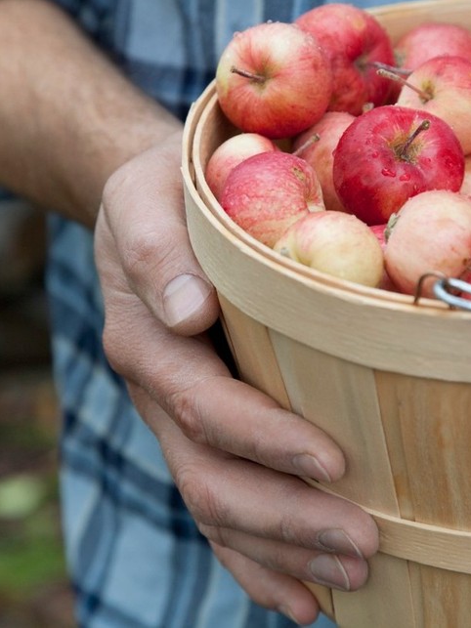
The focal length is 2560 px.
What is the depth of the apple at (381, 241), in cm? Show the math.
Edges: (378, 224), (388, 291)
Physical size ≈ 2.2 cm
Size in the image = √((388 - 378)² + (291 - 224)²) = 68 px
Distance = focal length × physical size / size in the image = 2560 × 2.2 / 68 = 82.8 cm
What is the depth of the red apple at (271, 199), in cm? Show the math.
Edges: (233, 221), (309, 166)
Physical size ≈ 3.2 cm
Size in the image = √((309 - 233)² + (221 - 166)²) = 94 px
Distance = focal length × physical size / size in the image = 2560 × 3.2 / 94 = 87.1 cm
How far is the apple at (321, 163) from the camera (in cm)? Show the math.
Edges: (340, 112), (328, 209)
Physical size ≈ 3.5 cm
Size in the image = √((340 - 328)² + (209 - 112)²) = 98 px
Distance = focal length × physical size / size in the image = 2560 × 3.5 / 98 = 91.4 cm
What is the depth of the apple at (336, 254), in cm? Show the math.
Edges: (276, 241), (385, 278)
Physical size ≈ 3.7 cm
Size in the image = √((385 - 276)² + (278 - 241)²) = 115 px
Distance = focal length × physical size / size in the image = 2560 × 3.7 / 115 = 82.4 cm
